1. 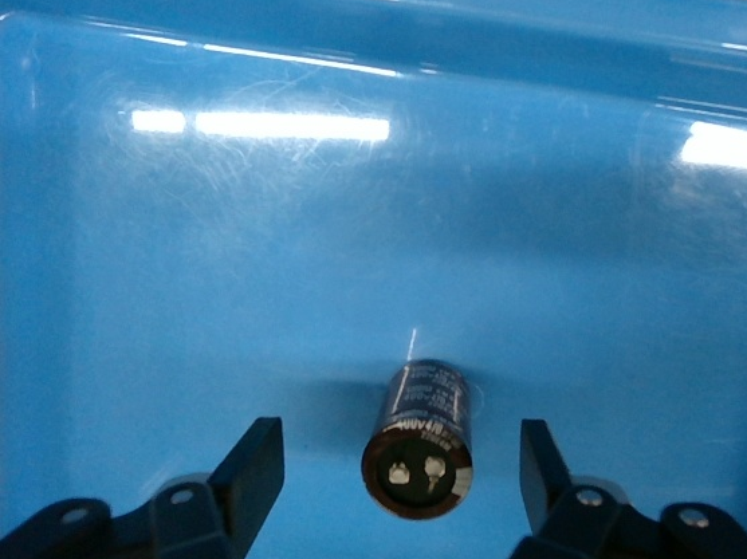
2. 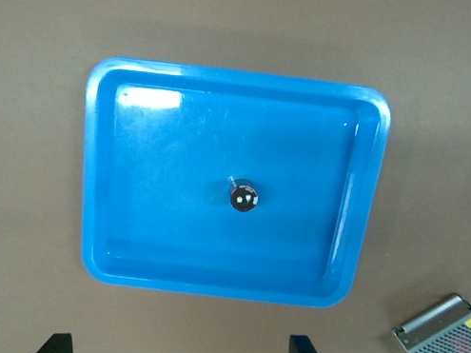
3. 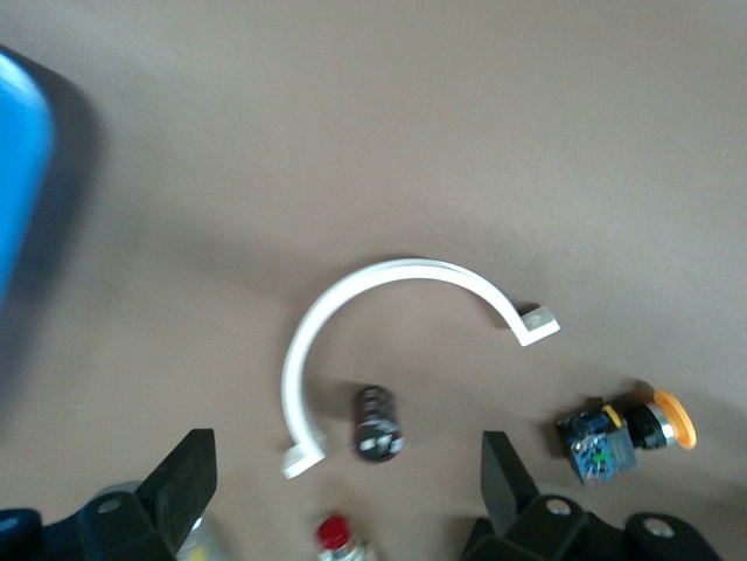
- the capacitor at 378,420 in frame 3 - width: 2.7 centimetres.
